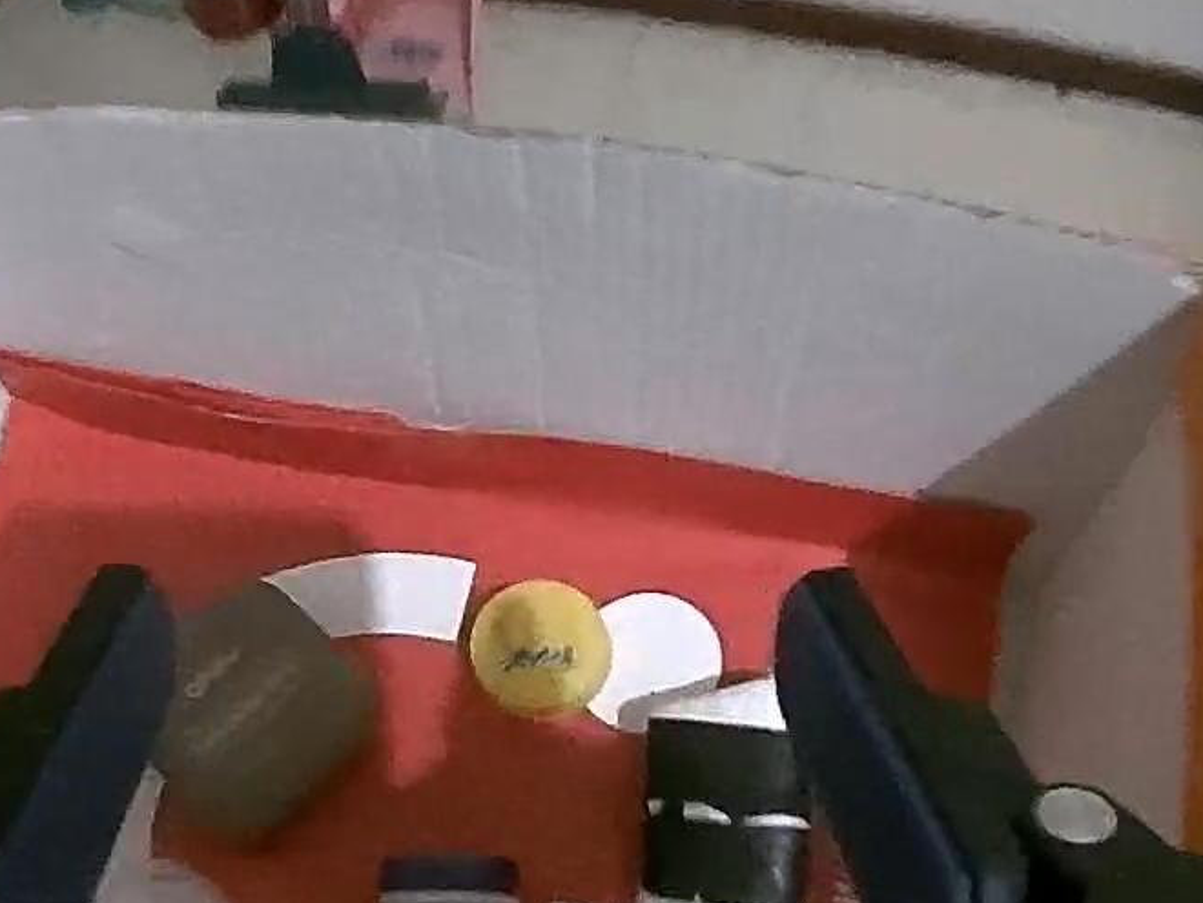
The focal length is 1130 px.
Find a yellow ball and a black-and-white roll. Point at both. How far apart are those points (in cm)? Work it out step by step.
Yellow ball: at (536, 650), depth ≈ 22.5 cm
Black-and-white roll: at (724, 832), depth ≈ 18.4 cm
Gap in the image plane ≈ 4.0 cm
Depth gap = 22.5 - 18.4 = 4.1 cm
Distance = √(gap in the image plane² + depth gap²) = √(4.0² + 4.1²) = 5.7 cm
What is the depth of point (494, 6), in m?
1.337
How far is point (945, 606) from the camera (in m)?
0.217
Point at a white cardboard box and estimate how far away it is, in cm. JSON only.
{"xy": [478, 267], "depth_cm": 19.5}
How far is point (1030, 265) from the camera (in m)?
0.153
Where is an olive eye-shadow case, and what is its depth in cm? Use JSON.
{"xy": [268, 717], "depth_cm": 21.1}
